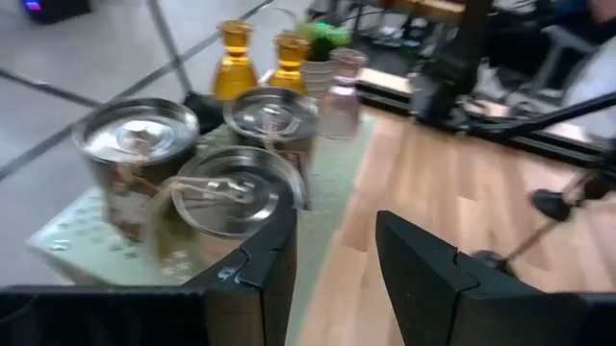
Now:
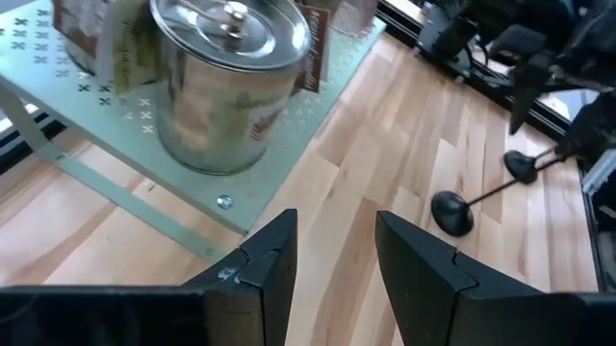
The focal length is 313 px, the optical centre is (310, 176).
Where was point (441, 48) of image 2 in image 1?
[433, 111]
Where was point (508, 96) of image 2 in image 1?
[515, 137]
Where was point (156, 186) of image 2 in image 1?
hidden
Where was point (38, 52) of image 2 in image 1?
[94, 233]
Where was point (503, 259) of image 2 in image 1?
hidden
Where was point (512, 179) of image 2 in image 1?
[548, 220]
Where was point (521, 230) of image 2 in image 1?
[576, 272]
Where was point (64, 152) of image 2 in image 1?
hidden
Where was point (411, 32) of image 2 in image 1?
[402, 103]
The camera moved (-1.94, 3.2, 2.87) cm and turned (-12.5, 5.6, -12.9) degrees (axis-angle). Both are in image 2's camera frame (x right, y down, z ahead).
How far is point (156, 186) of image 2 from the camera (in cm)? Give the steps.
Same point in image 1: hidden, so can't triangulate
Depth ≈ 32.6 cm
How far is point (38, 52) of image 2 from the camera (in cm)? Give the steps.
Same point in image 1: (94, 233)
Lens distortion: small
Without the rotation = (94, 233) rotated by (12.5, -5.6, 12.9) degrees = (45, 109)
Parallax in y = 109 − 52 = 57 px
Pixels from centre = 109 − 176 = -67 px
Depth = (focal length × move down − pixels from centre × move ahead) / parallax = (313 × 3.2 − (-67) × 2.87) / 57 = (1001.6 − (-192.29)) / 57 = 1193.89 / 57 = 20.9 cm
